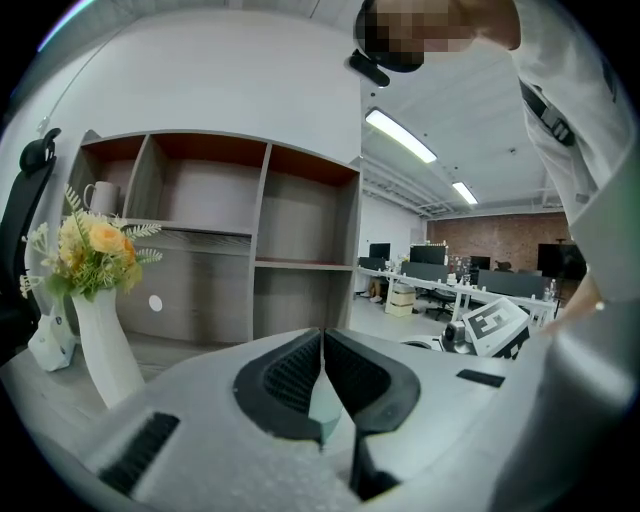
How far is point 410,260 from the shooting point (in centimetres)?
229.6

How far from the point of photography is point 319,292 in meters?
0.497

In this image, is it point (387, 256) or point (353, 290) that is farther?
point (387, 256)

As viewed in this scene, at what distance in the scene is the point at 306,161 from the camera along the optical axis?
1.166ft

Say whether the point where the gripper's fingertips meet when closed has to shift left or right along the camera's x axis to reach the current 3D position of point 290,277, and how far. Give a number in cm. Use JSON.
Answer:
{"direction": "left", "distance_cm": 10.2}

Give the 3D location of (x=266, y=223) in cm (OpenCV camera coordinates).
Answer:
(-15.8, -9.1, 41.8)

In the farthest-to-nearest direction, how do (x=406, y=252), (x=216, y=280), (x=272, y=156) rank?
(x=406, y=252) > (x=216, y=280) > (x=272, y=156)

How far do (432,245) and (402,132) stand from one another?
1.584 meters

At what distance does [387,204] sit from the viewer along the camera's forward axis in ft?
12.756

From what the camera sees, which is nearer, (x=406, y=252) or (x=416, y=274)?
(x=416, y=274)

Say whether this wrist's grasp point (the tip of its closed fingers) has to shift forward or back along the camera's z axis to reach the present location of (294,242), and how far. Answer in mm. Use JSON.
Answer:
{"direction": "forward", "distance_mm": 346}

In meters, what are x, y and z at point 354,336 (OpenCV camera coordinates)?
(0.023, 0.056, 0.095)

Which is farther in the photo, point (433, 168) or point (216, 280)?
point (433, 168)

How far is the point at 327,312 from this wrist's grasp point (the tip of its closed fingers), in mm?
416

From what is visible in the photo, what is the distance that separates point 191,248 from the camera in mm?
331

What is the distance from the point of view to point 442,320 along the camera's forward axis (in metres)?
2.161

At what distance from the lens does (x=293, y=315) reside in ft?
1.528

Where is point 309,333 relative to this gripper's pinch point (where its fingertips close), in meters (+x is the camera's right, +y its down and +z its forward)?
(-0.016, 0.003, -0.009)

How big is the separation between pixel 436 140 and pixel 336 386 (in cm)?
295.8

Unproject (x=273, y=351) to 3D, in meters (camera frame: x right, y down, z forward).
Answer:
(-0.025, 0.051, 0.070)

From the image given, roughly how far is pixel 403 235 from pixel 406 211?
771 mm

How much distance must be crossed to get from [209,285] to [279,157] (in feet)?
1.299

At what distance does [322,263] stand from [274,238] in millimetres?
160

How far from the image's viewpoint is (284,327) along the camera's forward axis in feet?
1.494

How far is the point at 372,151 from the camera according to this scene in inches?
87.76

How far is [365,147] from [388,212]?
85.32 inches

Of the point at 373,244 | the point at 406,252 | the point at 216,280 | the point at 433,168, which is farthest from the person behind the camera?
the point at 406,252
